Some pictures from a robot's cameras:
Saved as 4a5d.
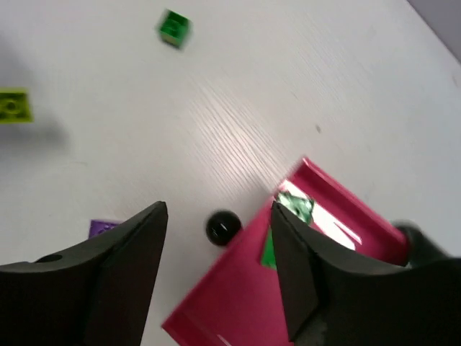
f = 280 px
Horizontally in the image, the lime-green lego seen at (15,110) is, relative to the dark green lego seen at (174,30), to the left.
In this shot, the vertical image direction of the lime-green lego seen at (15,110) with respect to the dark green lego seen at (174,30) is down.
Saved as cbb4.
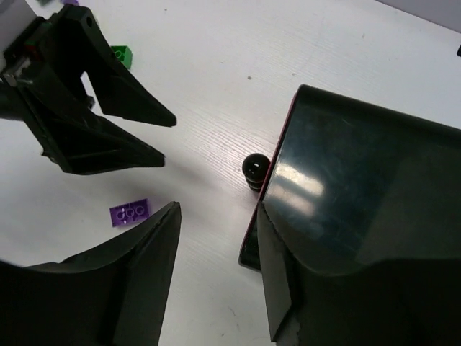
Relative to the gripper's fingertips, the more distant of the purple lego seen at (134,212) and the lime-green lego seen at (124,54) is the lime-green lego.
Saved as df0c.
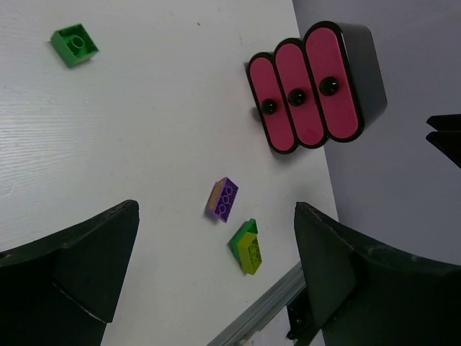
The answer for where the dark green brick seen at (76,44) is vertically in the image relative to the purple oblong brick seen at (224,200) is up.
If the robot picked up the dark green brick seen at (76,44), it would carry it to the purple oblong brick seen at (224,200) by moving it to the right in the frame.
